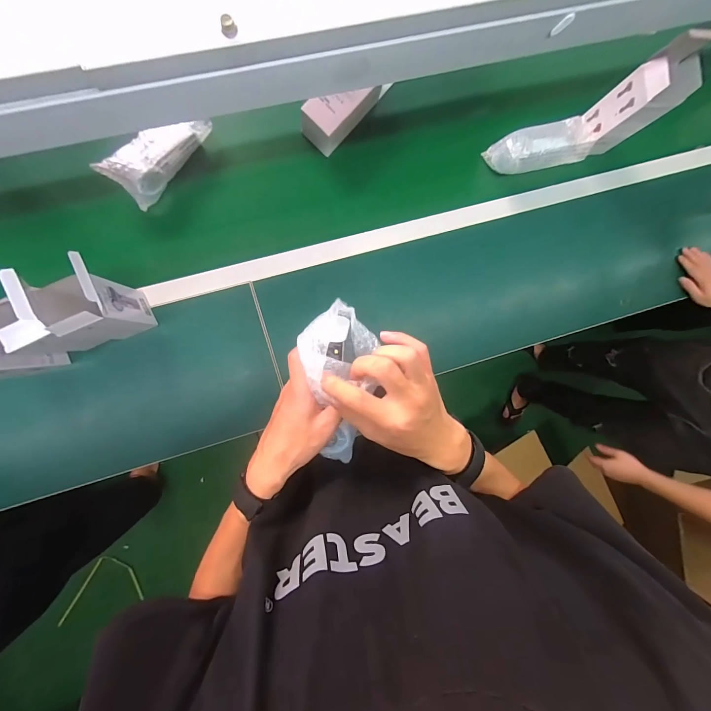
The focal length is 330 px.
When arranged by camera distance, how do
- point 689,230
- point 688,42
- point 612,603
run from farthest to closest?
point 689,230
point 688,42
point 612,603

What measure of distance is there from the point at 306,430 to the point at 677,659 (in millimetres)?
285

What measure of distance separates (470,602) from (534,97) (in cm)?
85.9

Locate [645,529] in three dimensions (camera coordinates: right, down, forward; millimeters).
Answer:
(1077, 646, 1211)

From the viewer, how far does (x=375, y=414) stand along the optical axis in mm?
274

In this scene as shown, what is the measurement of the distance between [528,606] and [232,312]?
66.2 cm

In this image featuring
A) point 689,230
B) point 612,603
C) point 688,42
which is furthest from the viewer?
point 689,230

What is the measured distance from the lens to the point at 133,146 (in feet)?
1.892

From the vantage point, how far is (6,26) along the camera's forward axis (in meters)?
0.213

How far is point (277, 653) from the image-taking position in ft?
0.694

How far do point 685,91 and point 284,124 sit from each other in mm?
721

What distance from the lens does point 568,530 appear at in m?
0.269

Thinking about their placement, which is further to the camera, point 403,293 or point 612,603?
point 403,293

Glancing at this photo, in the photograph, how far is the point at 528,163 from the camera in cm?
67.4

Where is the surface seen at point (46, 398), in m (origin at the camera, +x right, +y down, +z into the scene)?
(-0.605, 0.083, 0.637)

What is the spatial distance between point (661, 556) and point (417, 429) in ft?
5.114

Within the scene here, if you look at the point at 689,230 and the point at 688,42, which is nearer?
the point at 688,42

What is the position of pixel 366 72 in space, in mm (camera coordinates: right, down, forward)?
(9, -229, 264)

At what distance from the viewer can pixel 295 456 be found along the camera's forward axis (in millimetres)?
315

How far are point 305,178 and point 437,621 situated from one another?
79.8 cm

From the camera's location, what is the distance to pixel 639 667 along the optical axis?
190mm

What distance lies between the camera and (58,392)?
64.3cm

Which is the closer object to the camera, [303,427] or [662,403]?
[303,427]
